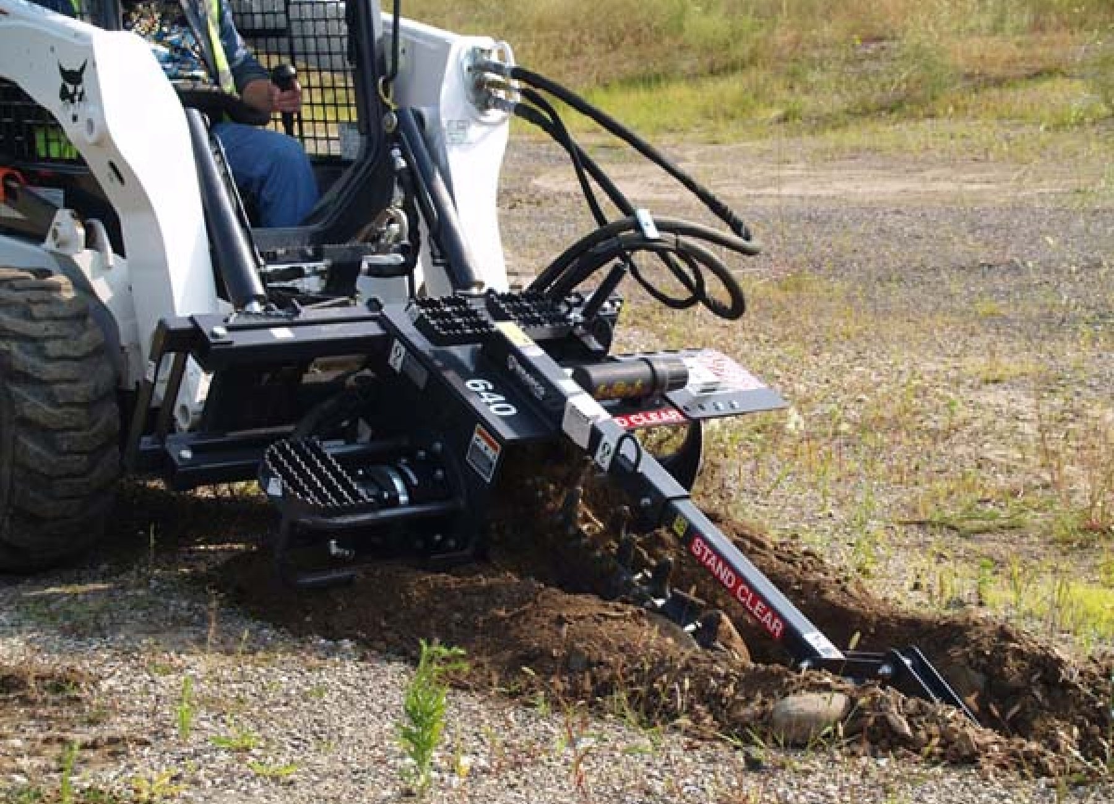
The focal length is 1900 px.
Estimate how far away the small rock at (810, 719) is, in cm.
469.9
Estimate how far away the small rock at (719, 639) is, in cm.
543.0
